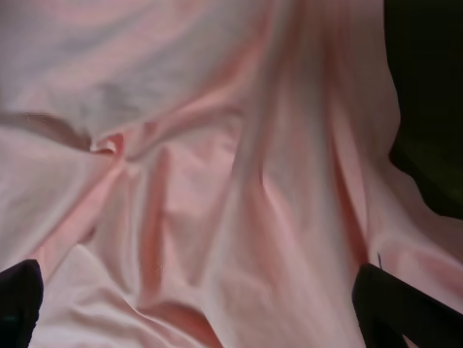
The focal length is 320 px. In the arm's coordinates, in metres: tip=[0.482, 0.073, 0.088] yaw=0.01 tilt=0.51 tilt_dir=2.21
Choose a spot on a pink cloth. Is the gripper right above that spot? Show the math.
Pink cloth: pixel (154, 153)
Going straight down, the gripper lands at: (248, 227)
Error right in the image ≈ -0.059 m
Error up in the image ≈ 0.045 m
Image right, in the arm's axes = (cos(yaw), sin(yaw)) = (cos(0.01), sin(0.01)) = (1.000, 0.010)
Image up, in the arm's axes = (-sin(yaw), cos(yaw)) = (-0.010, 1.000)
Move = error right * image right + error up * image up = -0.059 * (1.000, 0.010) + 0.045 * (-0.010, 1.000) = (-0.059, 0.044) m
Goal = tip + move = (0.482, 0.073) + (-0.059, 0.044) = (0.423, 0.117) m
Length of the move = sqrt((-0.059)^2 + 0.044^2) = 0.074 m
Lined up (within 0.02 m)? 0.074 >= 0.02, so no
